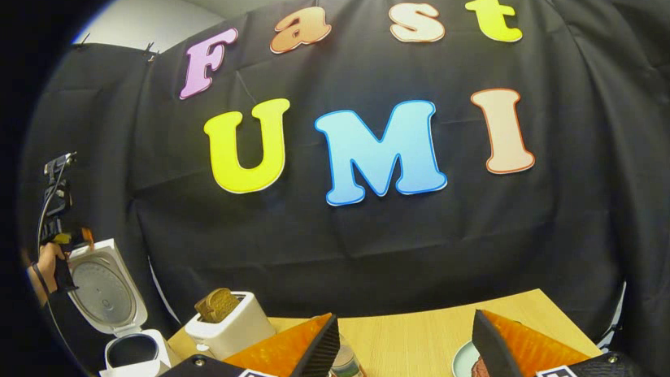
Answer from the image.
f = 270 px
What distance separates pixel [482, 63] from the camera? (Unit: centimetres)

The z-distance from the camera to pixel [482, 63] is 67.7 centimetres.

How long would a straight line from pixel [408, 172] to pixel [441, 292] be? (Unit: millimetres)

The straight-line distance between pixel [408, 172] and pixel [441, 292] is 419 millimetres.

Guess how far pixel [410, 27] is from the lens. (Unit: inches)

The depth of pixel [410, 27] is 29.4 inches.

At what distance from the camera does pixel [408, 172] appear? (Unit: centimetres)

Along the camera's viewing axis, pixel [408, 172] is 72.0 centimetres out.

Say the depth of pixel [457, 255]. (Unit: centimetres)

Seen from the camera, pixel [457, 255] lies at a depth of 67.6 centimetres.

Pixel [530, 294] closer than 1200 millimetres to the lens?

Yes.

